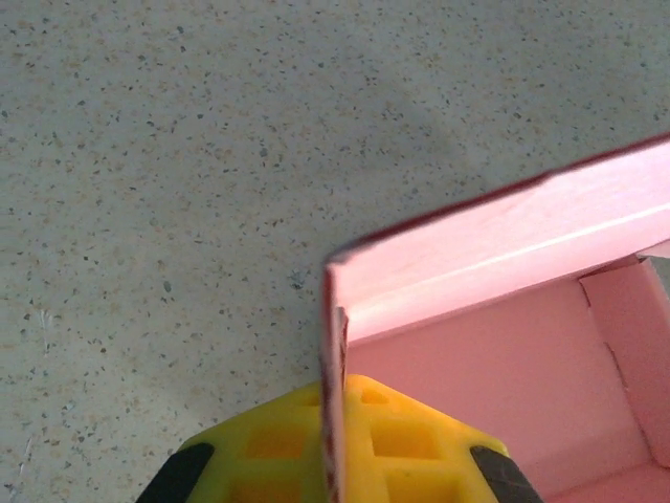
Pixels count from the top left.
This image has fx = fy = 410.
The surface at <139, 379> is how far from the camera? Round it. 19 centimeters
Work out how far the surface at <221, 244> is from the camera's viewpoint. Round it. 21 centimeters
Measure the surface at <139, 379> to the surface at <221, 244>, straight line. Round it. 8 centimeters
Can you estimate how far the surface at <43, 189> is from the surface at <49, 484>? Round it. 14 centimeters
